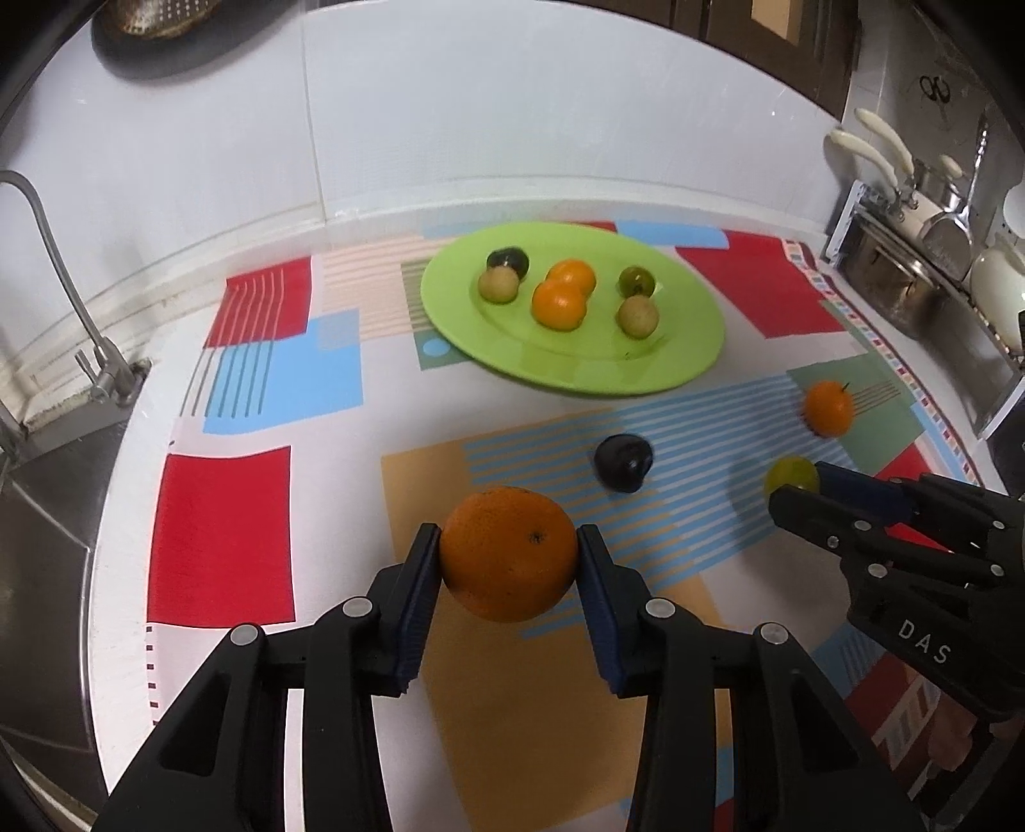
Operator: How much jaw opening does the dark fruit located at <624, 457> require? Answer in metres. Number only.
Robot: 0.026
Operator: What's nearer the camera in this picture, the green fruit located at <799, 472> or the green plate?
Robot: green fruit
